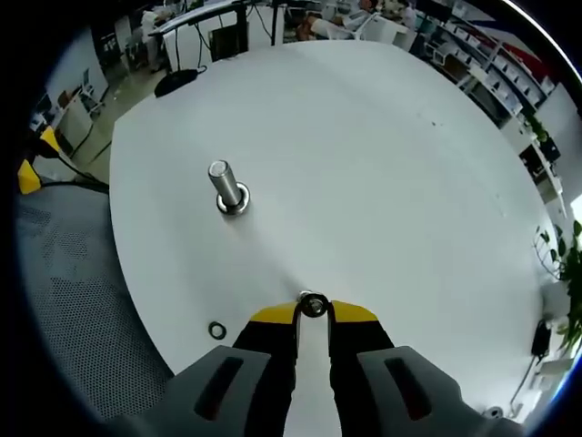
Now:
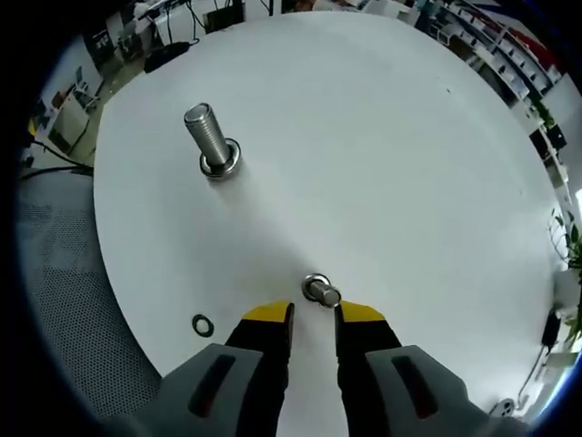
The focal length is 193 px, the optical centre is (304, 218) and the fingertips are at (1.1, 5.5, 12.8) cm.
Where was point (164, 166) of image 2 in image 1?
[182, 197]
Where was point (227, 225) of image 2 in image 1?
[239, 253]
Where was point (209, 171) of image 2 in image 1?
[225, 210]
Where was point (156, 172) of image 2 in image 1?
[174, 202]
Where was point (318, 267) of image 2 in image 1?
[314, 287]
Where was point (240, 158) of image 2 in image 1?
[249, 200]
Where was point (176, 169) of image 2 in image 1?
[191, 200]
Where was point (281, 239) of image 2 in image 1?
[283, 265]
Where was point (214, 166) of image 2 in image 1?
[229, 206]
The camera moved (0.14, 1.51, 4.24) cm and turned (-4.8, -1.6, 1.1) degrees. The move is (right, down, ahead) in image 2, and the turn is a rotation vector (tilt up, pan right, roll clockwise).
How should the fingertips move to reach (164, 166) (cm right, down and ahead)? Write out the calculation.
In image 1: (182, 197)
Lens distortion: too large to triangulate
Depth by eye ≈ 15.2 cm
Right of the camera ≈ -14.1 cm
Down from the camera ≈ -5.3 cm
From the fingertips = (right, down, depth) − fingertips = (-14.1, -5.3, 15.2) − (1.1, 5.5, 12.8) = (-15.2, -10.8, 2.4) cm
Between the fingers? no
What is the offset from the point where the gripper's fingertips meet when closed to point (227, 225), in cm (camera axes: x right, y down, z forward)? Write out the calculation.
In image 1: (239, 253)
Lens distortion: small
With the camera's turn undone = (239, 253) rotated by (4.8, 1.6, -1.1) degrees = (246, 237)
Shift in x = 246 − 227 = 19 px
Pixels from centre = 246 − 304 = -58 px
Depth = (focal length × move right − pixels from centre × move ahead) ÷ shift = (193 × 0.14 − (-58) × 4.24) ÷ 19 = (27.02 − (-245.92)) ÷ 19 = 272.94 ÷ 19 = 14.4 cm
Right of the camera ≈ -6.1 cm
Down from the camera ≈ 0.5 cm
From the fingertips = (right, down, depth) − fingertips = (-6.1, 0.5, 14.4) − (1.1, 5.5, 12.8) = (-7.2, -5.0, 1.6) cm
Between the fingers? no
